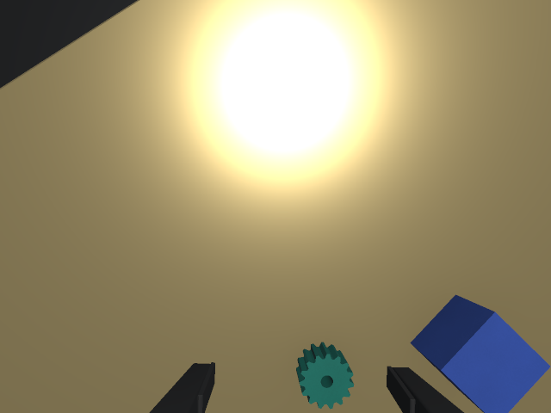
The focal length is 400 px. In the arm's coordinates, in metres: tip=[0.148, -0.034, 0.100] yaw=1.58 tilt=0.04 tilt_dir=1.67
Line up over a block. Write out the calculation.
Block: pixel (480, 355)
Where the gripper would land: (282, 302)
Offset right in the picture ~ 0.105 m
Offset up in the picture ~ -0.017 m
Picture right, in the arm's axes = (cos(yaw), sin(yaw)) = (cos(1.58), sin(1.58)) = (-0.009, 1.000)
Picture up, in the arm's axes = (-sin(yaw), cos(yaw)) = (-1.000, -0.009)
Move = offset right * picture right + offset up * picture up = 0.105 * (-0.009, 1.000) + (-0.017) * (-1.000, -0.009) = (0.016, 0.105) m
Target = tip + move = (0.148, -0.034) + (0.016, 0.105) = (0.164, 0.071) m
Distance to move = sqrt(0.016**2 + 0.105**2) = 0.106 m
Lined up before moving (within 0.02 m)? 0.106 >= 0.02, so no
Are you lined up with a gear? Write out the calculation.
Gear: pixel (320, 367)
Where the gripper would land: (282, 302)
Offset right in the picture ~ 0.022 m
Offset up in the picture ~ -0.032 m
Picture right, in the arm's axes = (cos(yaw), sin(yaw)) = (cos(1.58), sin(1.58)) = (-0.009, 1.000)
Picture up, in the arm's axes = (-sin(yaw), cos(yaw)) = (-1.000, -0.009)
Move = offset right * picture right + offset up * picture up = 0.022 * (-0.009, 1.000) + (-0.032) * (-1.000, -0.009) = (0.032, 0.022) m
Target = tip + move = (0.148, -0.034) + (0.032, 0.022) = (0.180, -0.012) m
Distance to move = sqrt(0.032**2 + 0.022**2) = 0.039 m
Lined up (within 0.02 m)? 0.039 >= 0.02, so no
